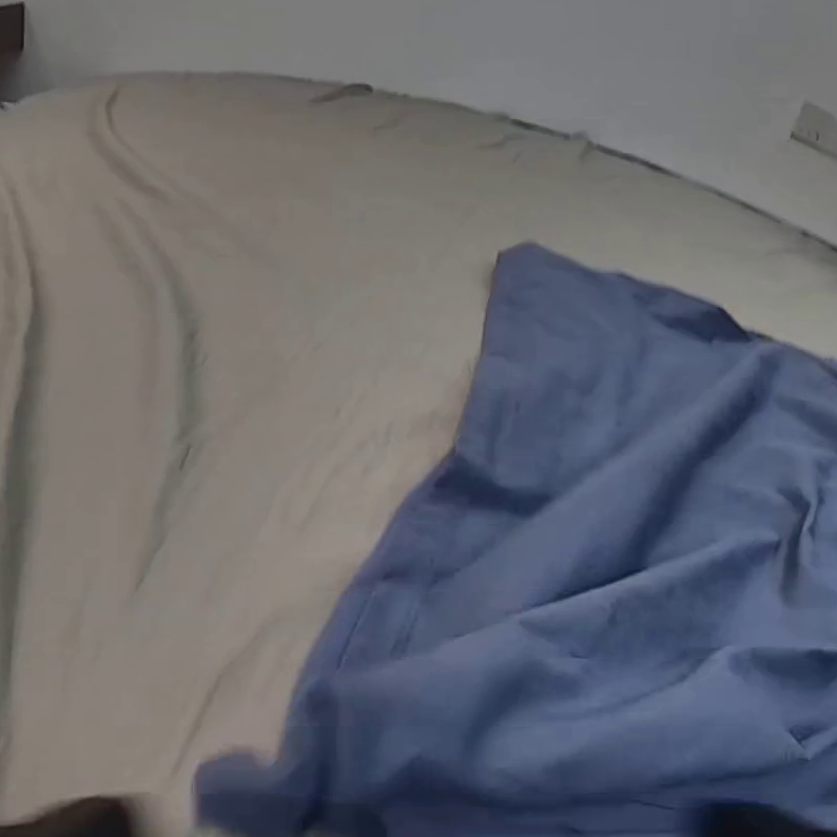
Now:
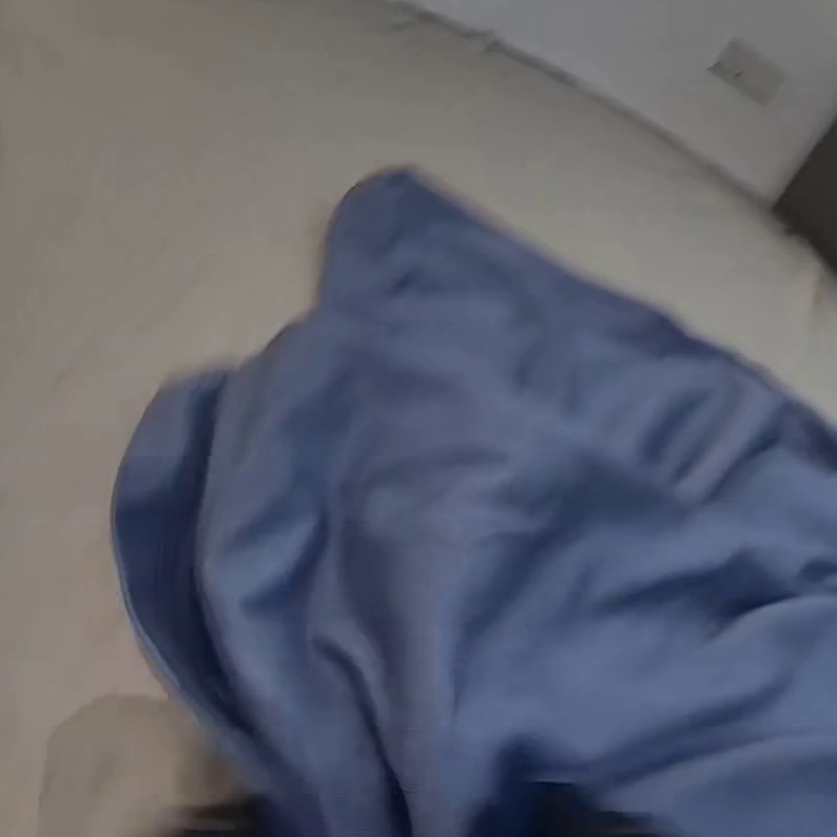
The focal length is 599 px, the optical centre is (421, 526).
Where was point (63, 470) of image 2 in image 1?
[327, 591]
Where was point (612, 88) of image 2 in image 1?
[702, 170]
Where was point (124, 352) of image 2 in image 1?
[354, 497]
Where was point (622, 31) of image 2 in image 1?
[702, 112]
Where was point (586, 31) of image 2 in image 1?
[669, 117]
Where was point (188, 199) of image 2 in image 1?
[372, 358]
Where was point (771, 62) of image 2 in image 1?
out of view
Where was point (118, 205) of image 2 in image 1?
[317, 366]
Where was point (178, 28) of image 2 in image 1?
[313, 174]
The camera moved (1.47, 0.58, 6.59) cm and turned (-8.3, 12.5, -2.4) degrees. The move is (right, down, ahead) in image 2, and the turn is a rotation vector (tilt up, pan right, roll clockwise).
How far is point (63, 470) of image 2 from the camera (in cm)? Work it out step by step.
In image 1: (327, 591)
Lens distortion: too large to triangulate
Depth by eye ≈ 14.6 cm
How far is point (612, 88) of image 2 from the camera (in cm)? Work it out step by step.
In image 1: (702, 170)
Lens distortion: too large to triangulate
Depth by eye ≈ 105.3 cm
